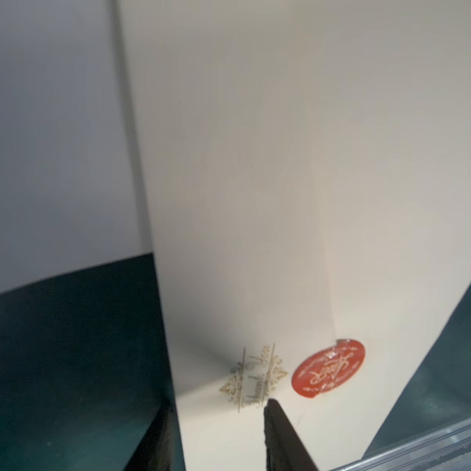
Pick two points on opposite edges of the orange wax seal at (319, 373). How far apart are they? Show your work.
Physical size: about 3.1 cm
Edge pixels: (294, 389), (364, 347)
Size in the image = sqrt((364 - 294)^2 + (389 - 347)^2) = 82 px
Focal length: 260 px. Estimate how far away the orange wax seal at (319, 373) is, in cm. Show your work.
Distance from the camera = focal length * physical size / size in the image = 260 * 3.1 / 82 = 9.8 cm
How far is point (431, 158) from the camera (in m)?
0.065
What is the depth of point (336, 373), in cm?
10.7
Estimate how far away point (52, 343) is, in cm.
6.6
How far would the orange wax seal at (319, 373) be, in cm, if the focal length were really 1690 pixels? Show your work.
Distance from the camera = focal length * physical size / size in the image = 1690 * 3.1 / 82 = 63.9 cm
